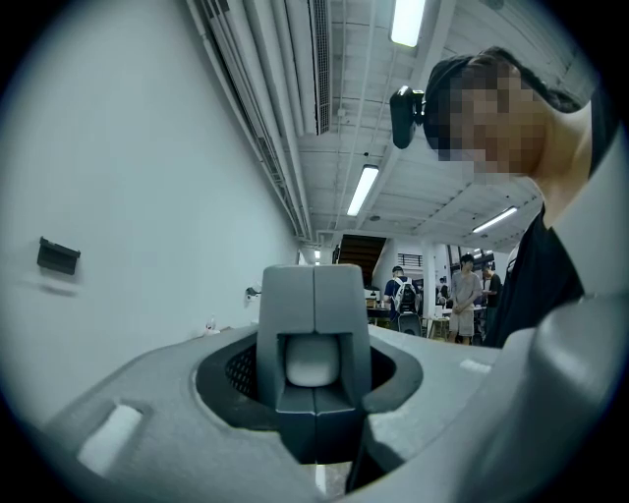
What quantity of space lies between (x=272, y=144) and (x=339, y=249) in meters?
3.15

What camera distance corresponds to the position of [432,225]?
118.61 inches

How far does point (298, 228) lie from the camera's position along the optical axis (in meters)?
3.63

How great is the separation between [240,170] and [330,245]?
10.480 feet

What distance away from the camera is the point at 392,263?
3.58 meters

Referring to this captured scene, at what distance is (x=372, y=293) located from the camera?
397.5 centimetres

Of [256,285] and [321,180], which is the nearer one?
[256,285]

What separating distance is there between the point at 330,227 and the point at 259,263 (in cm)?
230.6

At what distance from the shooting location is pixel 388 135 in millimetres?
1394

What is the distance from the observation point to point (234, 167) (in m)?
1.26

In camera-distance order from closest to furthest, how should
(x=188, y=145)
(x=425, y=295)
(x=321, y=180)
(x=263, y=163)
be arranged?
(x=188, y=145), (x=263, y=163), (x=321, y=180), (x=425, y=295)

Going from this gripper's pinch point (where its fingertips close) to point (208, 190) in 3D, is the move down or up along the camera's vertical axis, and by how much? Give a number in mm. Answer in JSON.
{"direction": "up", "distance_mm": 512}

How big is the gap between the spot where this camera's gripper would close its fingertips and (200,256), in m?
1.20

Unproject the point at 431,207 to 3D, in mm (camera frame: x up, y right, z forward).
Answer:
(842, 2554, 2510)

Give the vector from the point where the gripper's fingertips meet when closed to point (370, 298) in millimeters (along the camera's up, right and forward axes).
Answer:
(-1328, 1680, 3704)

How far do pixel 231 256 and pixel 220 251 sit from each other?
0.18m

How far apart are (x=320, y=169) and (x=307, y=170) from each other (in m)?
0.22

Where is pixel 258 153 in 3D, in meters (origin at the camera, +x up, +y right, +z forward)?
(1.067, -0.560, 1.464)

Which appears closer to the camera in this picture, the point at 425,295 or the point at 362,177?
the point at 362,177

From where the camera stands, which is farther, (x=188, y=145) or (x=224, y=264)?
(x=224, y=264)

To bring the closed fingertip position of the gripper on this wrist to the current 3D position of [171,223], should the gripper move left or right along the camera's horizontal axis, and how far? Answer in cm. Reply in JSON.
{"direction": "left", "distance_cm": 84.4}

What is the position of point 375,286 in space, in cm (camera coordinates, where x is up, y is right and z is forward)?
(-116.7, 204.7, 423.2)

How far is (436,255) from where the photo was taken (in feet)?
12.18

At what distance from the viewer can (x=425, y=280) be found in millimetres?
3138

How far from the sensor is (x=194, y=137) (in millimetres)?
724

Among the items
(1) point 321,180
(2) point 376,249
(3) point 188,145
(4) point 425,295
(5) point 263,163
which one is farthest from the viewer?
(2) point 376,249

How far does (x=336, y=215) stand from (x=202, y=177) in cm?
288.1
